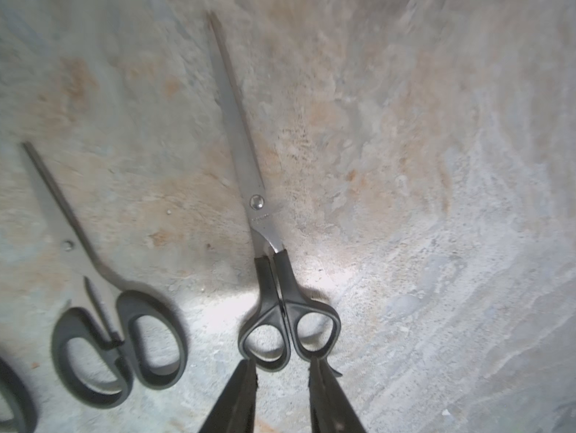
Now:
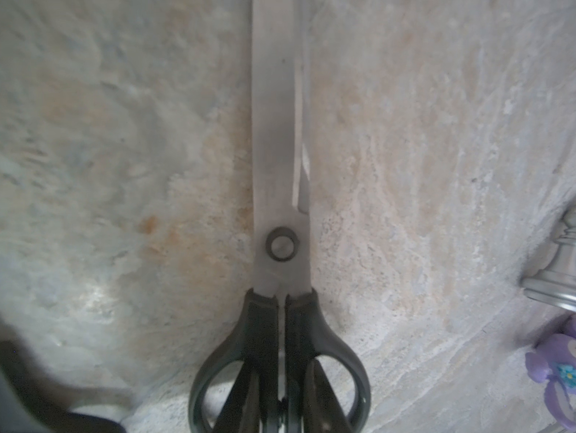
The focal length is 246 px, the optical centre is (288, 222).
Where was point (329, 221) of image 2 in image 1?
[459, 160]
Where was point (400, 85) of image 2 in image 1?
[504, 52]
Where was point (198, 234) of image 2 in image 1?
[376, 178]
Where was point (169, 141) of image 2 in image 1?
[361, 123]
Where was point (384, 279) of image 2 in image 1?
[507, 203]
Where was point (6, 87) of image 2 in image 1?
[294, 111]
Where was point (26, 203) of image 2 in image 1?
[297, 169]
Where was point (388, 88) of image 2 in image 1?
[495, 57]
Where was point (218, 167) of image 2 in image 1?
[387, 134]
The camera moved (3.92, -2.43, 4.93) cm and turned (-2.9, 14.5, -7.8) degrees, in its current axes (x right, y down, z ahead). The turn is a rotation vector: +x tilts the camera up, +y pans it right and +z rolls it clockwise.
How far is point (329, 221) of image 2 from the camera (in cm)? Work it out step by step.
Match in image 1: (459, 160)
Lens distortion: small
Without the rotation = (459, 160) rotated by (2.9, -14.5, 7.8) degrees = (387, 173)
Parallax in x = 387 − 329 = 58 px
Pixels from centre = 387 − 288 = 99 px
Depth = (focal length × move right − pixels from centre × move ahead) ÷ parallax = (246 × 3.92 − 99 × 4.93) ÷ 58 = (964.32 − 488.07) ÷ 58 = 476.25 ÷ 58 = 8.2 cm
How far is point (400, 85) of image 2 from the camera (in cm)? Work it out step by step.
Match in image 1: (504, 52)
Lens distortion: small, but non-square pixels can throw off triangulation
Estimated depth ≈ 7.3 cm
